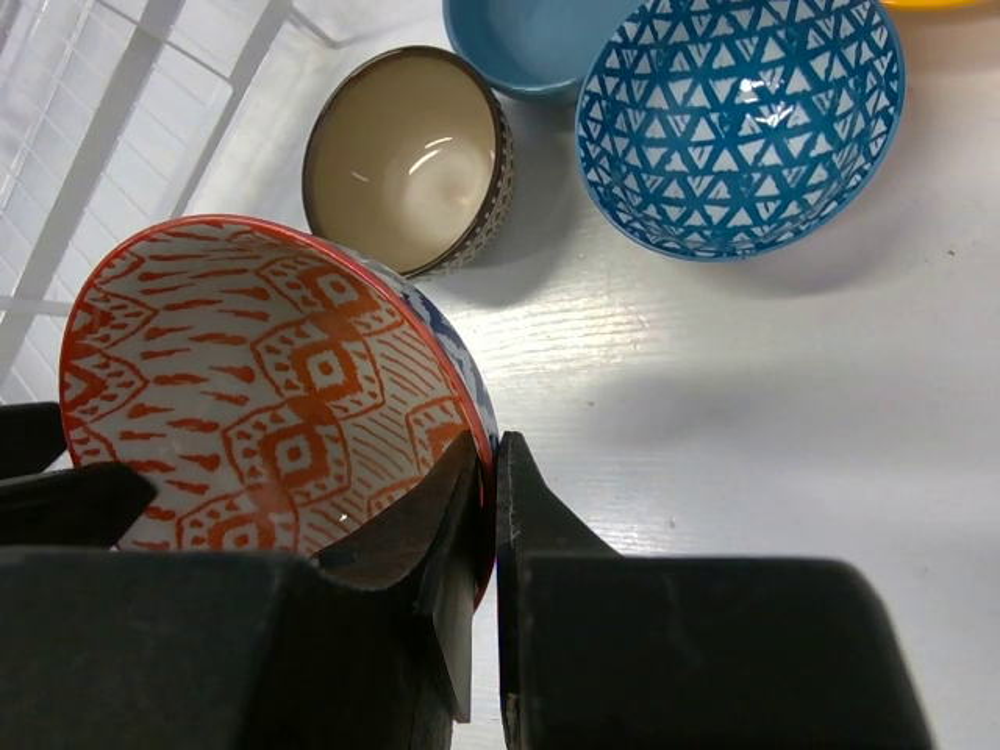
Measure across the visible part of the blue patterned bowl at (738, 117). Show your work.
Actual size ≈ 11.5 cm
Edge pixels: (577, 130), (894, 130)
Size in pixels = 894 - 577 = 317 px
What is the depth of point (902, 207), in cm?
25.5
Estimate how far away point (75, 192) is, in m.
0.315
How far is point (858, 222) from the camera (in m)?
0.261
